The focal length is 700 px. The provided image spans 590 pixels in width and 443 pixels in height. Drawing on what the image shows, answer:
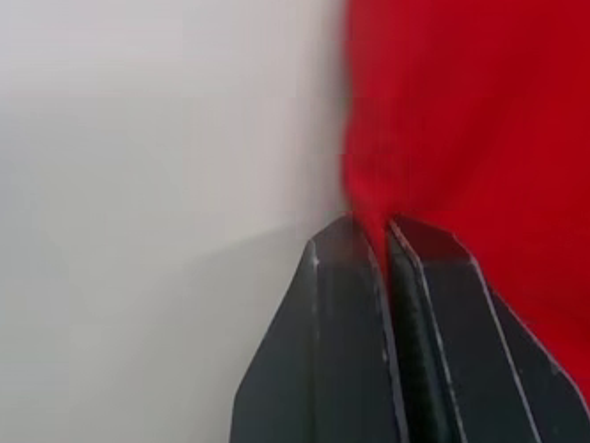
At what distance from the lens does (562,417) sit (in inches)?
2.42

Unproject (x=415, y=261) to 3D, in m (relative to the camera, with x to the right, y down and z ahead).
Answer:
(0.013, 0.004, 0.074)

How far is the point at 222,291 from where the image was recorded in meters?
0.099

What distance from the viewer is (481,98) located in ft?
0.366

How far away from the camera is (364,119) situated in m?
0.105

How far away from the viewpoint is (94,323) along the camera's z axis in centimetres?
9.6

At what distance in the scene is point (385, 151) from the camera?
102 millimetres

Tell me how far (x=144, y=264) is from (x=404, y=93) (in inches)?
1.84

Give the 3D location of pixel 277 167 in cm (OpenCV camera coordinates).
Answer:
(-0.3, -0.8, 10.8)

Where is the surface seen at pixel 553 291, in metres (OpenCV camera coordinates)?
(0.037, 0.010, 0.100)

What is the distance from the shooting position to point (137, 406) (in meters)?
0.091

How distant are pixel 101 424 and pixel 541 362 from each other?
5.5 cm

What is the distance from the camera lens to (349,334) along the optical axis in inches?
2.61

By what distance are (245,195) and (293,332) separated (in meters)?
0.041

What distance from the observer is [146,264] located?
0.330ft

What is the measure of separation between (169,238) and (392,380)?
4.9 cm
